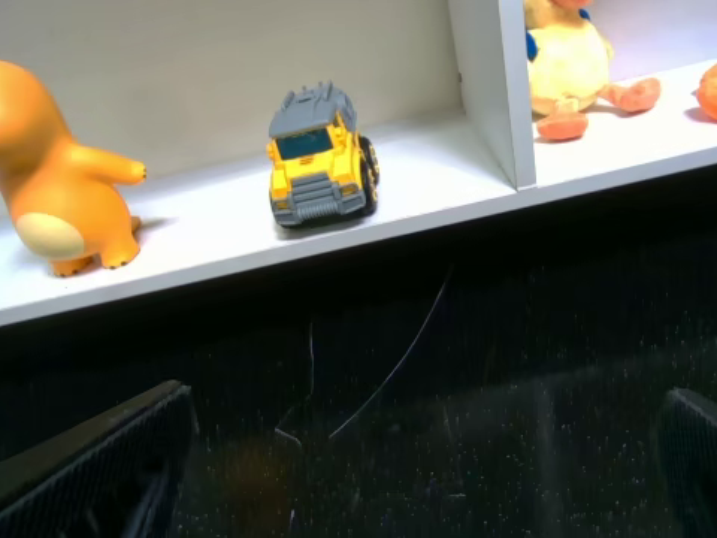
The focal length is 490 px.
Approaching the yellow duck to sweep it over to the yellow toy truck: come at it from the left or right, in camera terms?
right
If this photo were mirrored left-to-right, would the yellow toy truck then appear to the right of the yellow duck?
yes
